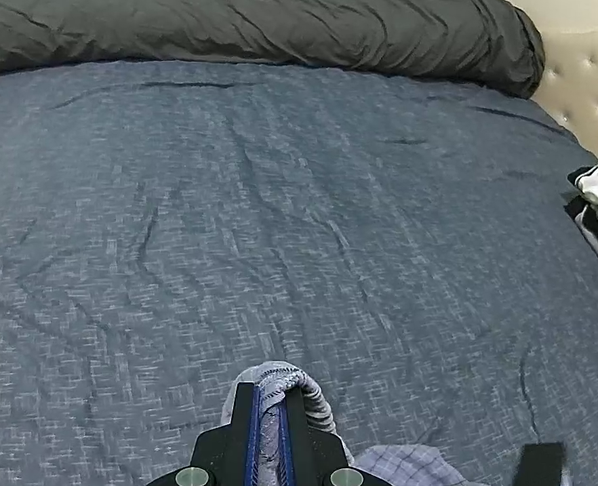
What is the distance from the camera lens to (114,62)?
0.762 metres

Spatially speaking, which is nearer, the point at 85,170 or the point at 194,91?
the point at 85,170

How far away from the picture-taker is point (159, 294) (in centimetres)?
39.6

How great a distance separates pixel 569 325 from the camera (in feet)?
1.633

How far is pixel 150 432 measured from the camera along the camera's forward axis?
0.982 feet

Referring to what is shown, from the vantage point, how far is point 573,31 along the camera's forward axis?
2.952 feet

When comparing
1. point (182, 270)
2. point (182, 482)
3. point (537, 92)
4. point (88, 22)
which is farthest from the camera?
point (537, 92)

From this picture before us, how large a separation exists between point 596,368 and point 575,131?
816 millimetres

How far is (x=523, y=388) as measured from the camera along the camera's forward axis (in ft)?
1.358

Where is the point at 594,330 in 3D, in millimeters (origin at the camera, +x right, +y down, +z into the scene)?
(446, 116, 497)

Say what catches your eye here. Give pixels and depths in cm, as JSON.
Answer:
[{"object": "rolled dark grey duvet", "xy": [211, 26], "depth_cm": 81.0}, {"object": "dark blue bed sheet", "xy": [129, 243], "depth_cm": 43.6}]

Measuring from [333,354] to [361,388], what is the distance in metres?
0.043

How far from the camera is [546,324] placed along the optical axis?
49.3 centimetres

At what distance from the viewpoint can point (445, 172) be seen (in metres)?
0.712

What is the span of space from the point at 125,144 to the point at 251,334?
367mm

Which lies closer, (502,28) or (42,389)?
(42,389)

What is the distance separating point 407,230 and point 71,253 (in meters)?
0.429

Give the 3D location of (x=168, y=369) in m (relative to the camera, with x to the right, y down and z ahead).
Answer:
(-0.115, 0.111, 0.343)
